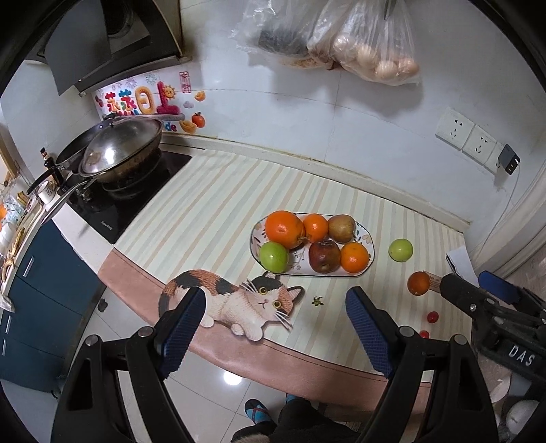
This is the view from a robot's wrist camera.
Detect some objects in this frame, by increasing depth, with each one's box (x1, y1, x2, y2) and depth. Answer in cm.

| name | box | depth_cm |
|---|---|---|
| red cherry tomato | [427, 311, 439, 324] | 34.1 |
| green apple | [259, 242, 289, 274] | 37.9 |
| dark red apple | [309, 239, 341, 273] | 38.0 |
| orange fruit | [341, 242, 370, 273] | 38.9 |
| orange fruit | [265, 210, 305, 249] | 40.4 |
| green apple | [389, 239, 413, 262] | 41.6 |
| orange fruit | [303, 213, 329, 243] | 42.7 |
| oval patterned plate | [250, 213, 375, 277] | 43.2 |
| metal wok with lid | [42, 116, 162, 224] | 44.4 |
| black induction cooktop | [58, 151, 191, 244] | 50.6 |
| red cherry tomato | [191, 112, 205, 128] | 61.5 |

